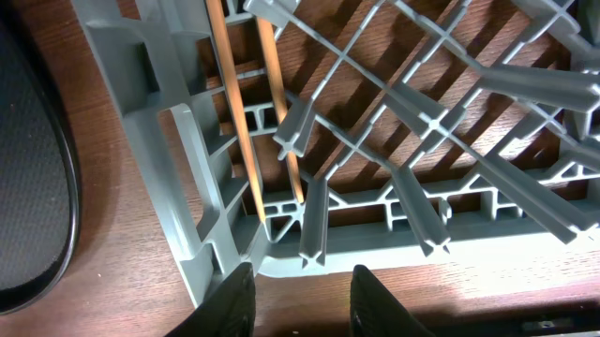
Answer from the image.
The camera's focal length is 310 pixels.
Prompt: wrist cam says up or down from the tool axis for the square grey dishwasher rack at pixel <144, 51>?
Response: Up, in the image.

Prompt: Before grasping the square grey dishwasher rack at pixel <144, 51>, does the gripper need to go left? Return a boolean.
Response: true

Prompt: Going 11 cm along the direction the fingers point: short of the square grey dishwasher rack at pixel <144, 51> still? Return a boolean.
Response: false

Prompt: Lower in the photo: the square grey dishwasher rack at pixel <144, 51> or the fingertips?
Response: The fingertips are lower in the photo.

